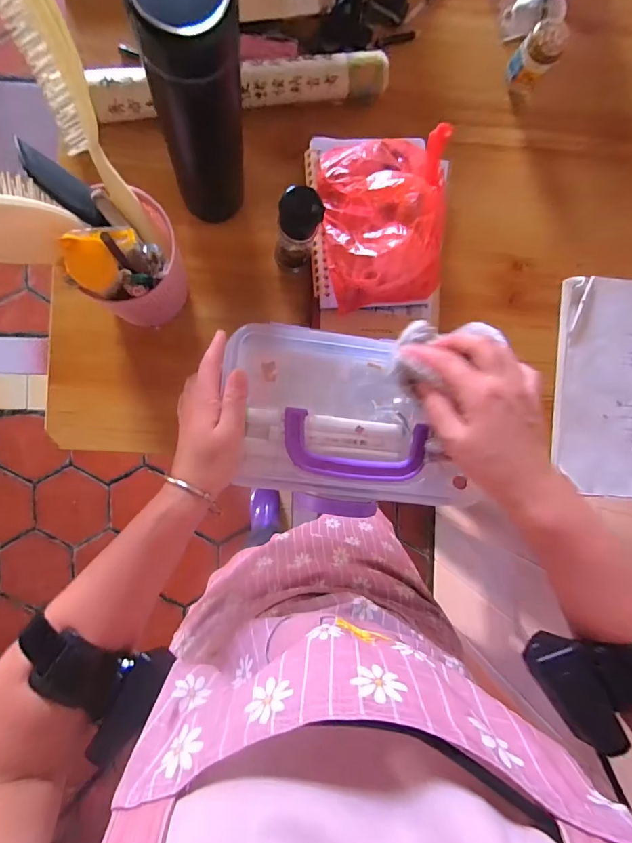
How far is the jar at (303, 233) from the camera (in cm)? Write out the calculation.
Edges: (302, 185), (296, 271)
Real size ~ 8.7 cm
Size in pixels = sqrt((302 - 296)**2 + (271 - 185)**2) = 86 px
Focal length ~ 400 px
Depth = focal length * real size / size in pixels = 400 * 8.7 / 86 = 40.5 cm
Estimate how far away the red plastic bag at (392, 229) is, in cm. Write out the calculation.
Edges: (384, 138), (384, 307)
Real size ~ 16.9 cm
Size in pixels = 307 - 138 = 169 px
Depth = focal length * real size / size in pixels = 400 * 16.9 / 169 = 40.0 cm
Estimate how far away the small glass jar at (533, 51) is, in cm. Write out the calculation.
Edges: (565, 23), (508, 86)
Real size ~ 9.4 cm
Size in pixels = sqrt((565 - 508)**2 + (86 - 23)**2) = 85 px
Depth = focal length * real size / size in pixels = 400 * 9.4 / 85 = 44.2 cm
